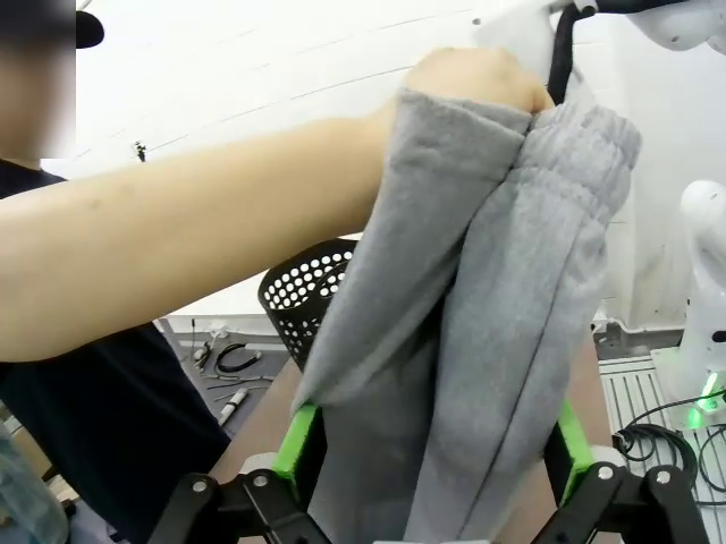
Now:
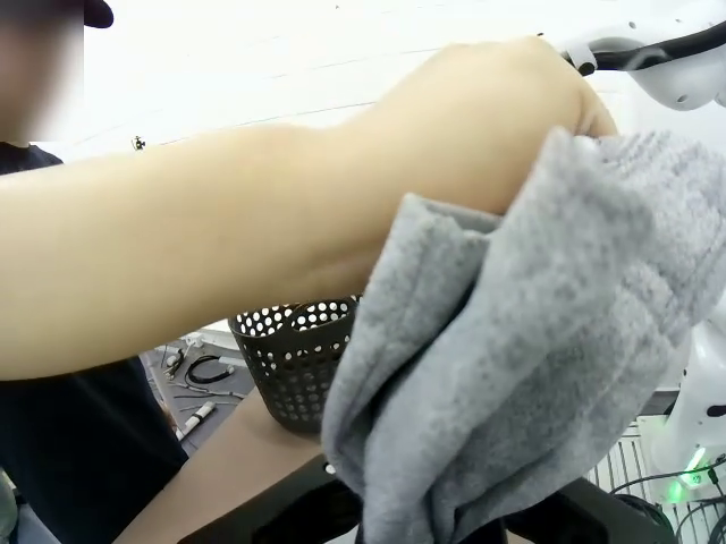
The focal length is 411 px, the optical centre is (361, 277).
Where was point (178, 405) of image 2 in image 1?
[212, 395]
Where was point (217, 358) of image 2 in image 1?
[243, 346]
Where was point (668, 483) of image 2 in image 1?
[686, 410]
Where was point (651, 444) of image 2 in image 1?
[666, 375]
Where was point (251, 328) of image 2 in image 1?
[279, 304]
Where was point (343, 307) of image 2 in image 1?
hidden
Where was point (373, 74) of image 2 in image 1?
[361, 50]
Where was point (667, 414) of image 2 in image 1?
[678, 345]
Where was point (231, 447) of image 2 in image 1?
[275, 417]
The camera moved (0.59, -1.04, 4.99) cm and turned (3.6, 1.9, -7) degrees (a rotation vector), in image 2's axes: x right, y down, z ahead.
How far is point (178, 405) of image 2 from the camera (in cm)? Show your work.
In image 1: (212, 395)
Lens distortion: too large to triangulate
Depth by eye ~ 203.9 cm
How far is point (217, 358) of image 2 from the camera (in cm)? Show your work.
In image 1: (243, 346)
Lens distortion: too large to triangulate
Depth by eye ~ 247.9 cm
